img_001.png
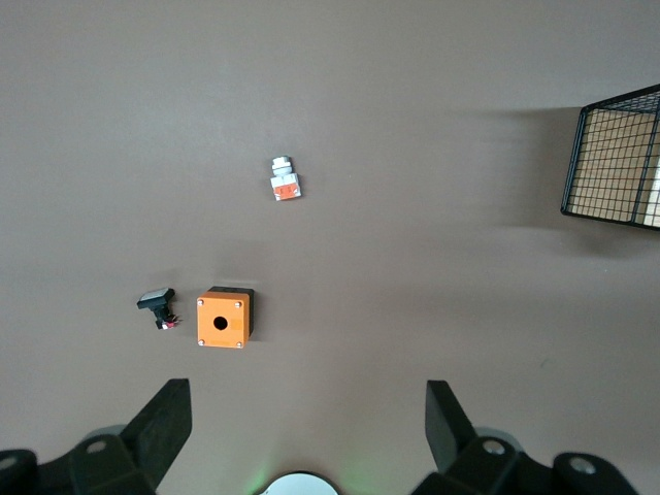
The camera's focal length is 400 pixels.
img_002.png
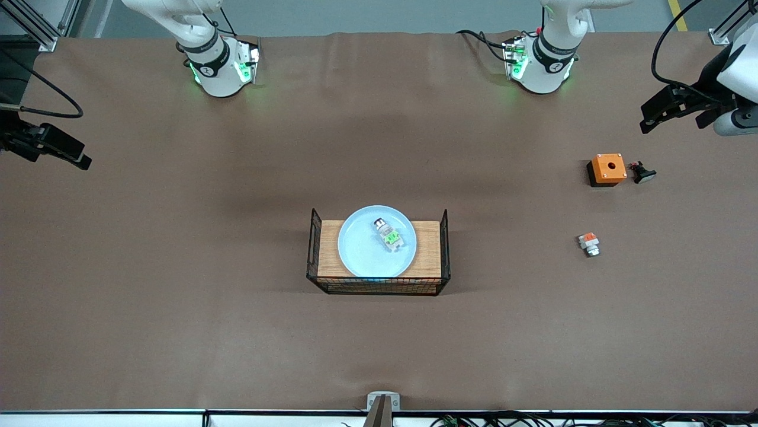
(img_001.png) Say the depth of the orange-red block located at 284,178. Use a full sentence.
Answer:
Along the camera's viewing axis, the orange-red block located at 284,178 is 592 millimetres out.
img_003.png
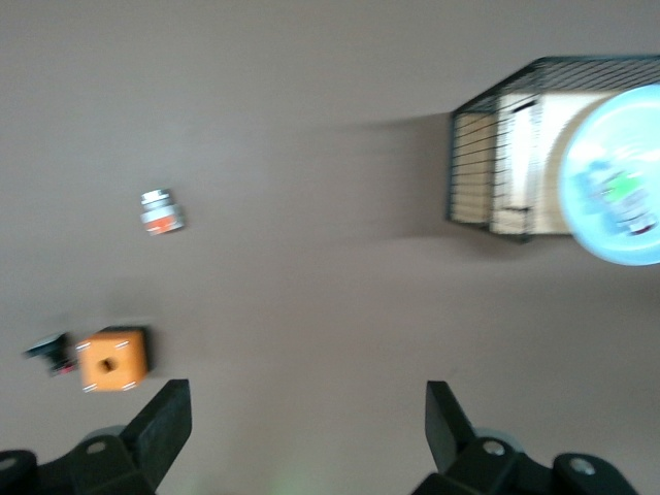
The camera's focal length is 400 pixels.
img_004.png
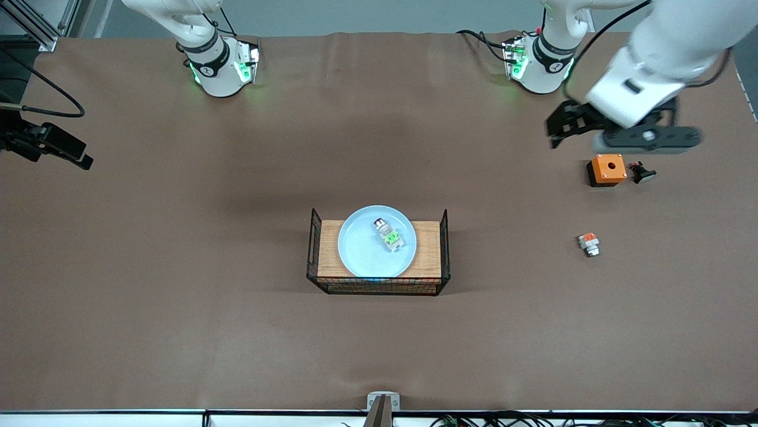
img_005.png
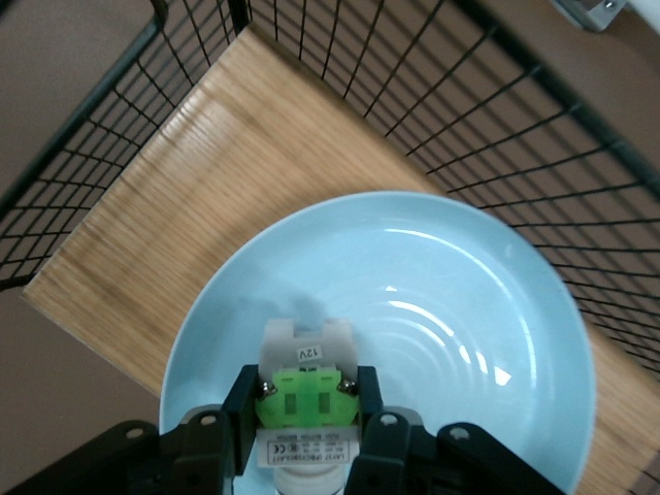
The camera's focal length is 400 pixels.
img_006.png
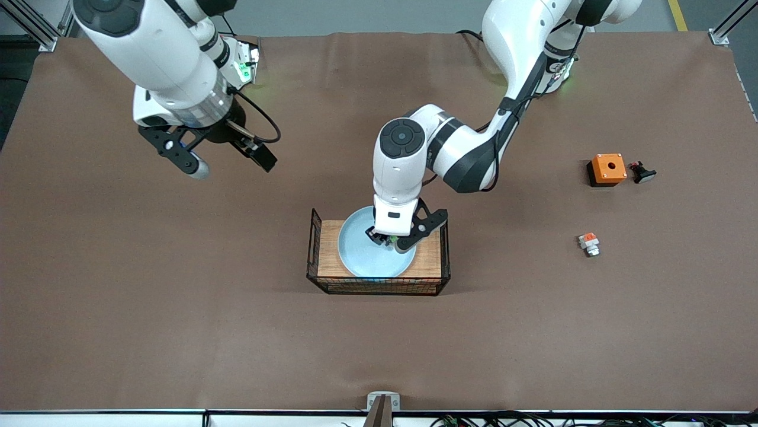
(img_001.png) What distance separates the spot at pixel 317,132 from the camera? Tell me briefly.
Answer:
The depth of the spot at pixel 317,132 is 604 millimetres.
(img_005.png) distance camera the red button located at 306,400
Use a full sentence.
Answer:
The red button located at 306,400 sits 145 millimetres from the camera.
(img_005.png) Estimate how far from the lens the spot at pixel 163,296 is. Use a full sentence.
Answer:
Relative to the camera, the spot at pixel 163,296 sits at a depth of 172 millimetres.
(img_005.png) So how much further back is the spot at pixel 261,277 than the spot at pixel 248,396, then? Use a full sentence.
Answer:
Subtracting the depth of the spot at pixel 248,396 from that of the spot at pixel 261,277 gives 30 millimetres.
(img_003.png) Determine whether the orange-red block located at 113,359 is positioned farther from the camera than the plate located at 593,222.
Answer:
Yes
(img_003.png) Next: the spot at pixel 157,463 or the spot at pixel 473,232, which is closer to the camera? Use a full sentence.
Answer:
The spot at pixel 157,463 and the spot at pixel 473,232 differ in depth, and the closer of them is the spot at pixel 157,463.
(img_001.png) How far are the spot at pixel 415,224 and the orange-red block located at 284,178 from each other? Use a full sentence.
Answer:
Going straight from the spot at pixel 415,224 to the orange-red block located at 284,178 covers 213 millimetres.
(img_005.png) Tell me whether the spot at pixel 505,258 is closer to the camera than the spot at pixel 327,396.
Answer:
No
